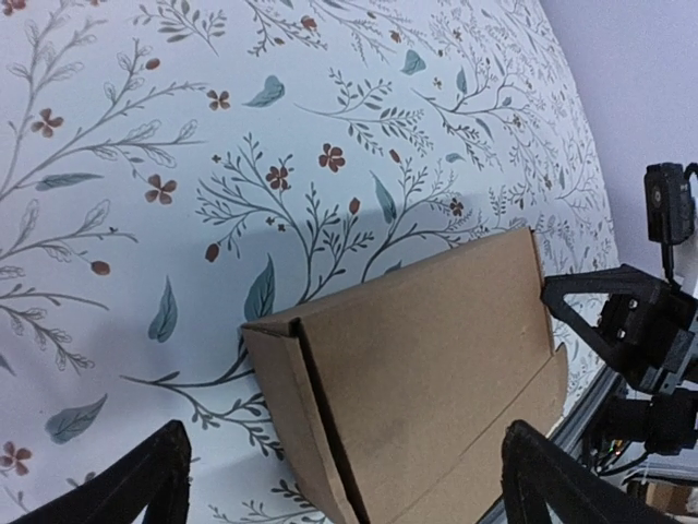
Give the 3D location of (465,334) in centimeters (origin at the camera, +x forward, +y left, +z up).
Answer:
(16.4, -5.6, -3.6)

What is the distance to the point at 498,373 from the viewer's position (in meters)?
0.18

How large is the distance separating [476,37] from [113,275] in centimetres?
37.8

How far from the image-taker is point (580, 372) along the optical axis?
1.200 ft

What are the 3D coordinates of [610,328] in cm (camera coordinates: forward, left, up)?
(20.4, -17.8, -4.8)

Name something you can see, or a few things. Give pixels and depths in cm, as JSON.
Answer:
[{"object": "box", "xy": [426, 360], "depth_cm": 14.7}]

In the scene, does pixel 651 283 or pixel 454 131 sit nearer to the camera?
pixel 651 283

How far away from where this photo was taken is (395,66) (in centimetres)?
24.0

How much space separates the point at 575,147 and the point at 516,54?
16.1 centimetres

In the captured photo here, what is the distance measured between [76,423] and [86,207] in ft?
0.29

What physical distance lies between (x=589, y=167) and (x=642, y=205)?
15.3 cm

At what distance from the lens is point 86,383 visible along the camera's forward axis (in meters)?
0.12

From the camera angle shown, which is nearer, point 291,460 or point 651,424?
point 291,460

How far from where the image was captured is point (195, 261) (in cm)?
15.2

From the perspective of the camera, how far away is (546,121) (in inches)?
15.29

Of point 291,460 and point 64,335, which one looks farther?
point 291,460

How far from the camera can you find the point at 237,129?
6.66 inches

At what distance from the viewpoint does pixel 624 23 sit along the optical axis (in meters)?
0.44
